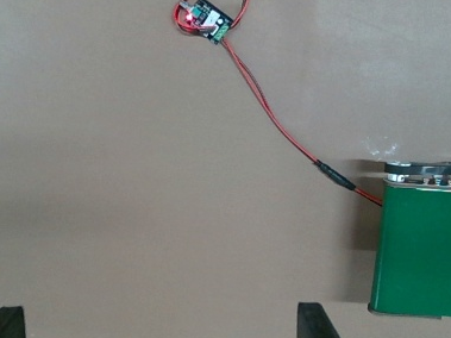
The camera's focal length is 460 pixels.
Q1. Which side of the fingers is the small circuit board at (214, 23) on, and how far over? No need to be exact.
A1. right by 4 cm

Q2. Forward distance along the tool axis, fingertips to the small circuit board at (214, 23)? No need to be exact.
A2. ~40 cm

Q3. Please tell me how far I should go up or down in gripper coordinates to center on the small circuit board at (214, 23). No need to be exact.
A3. up by 17 cm

